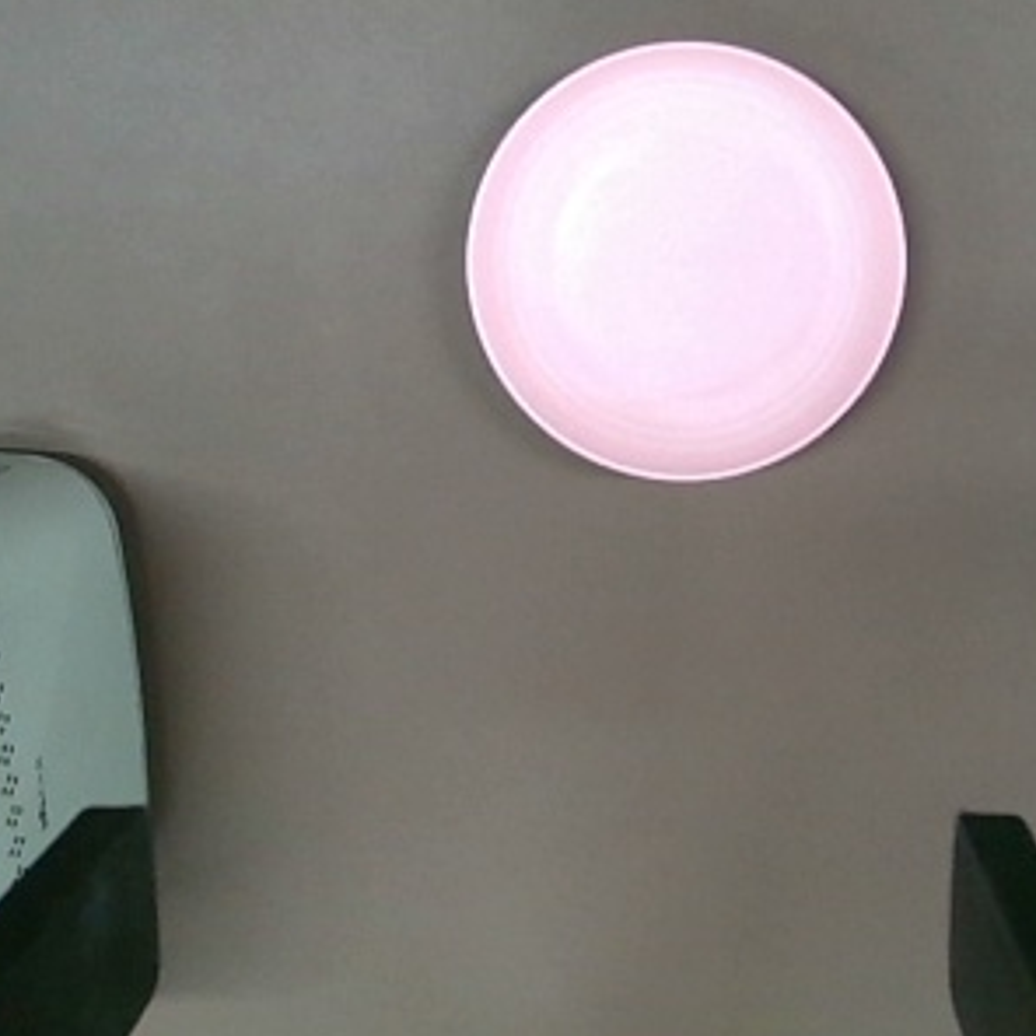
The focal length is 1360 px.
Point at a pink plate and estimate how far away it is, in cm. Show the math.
Location: (684, 264)
Endpoints: (686, 43), (686, 481)
Apparent size = 481 − 43 = 438 px
Actual size ≈ 20.1 cm
Distance = focal length × actual size ÷ apparent size = 1360 × 20.1 ÷ 438 = 62.4 cm
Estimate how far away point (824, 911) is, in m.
0.681
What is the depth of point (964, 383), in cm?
64.1
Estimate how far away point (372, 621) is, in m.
0.670
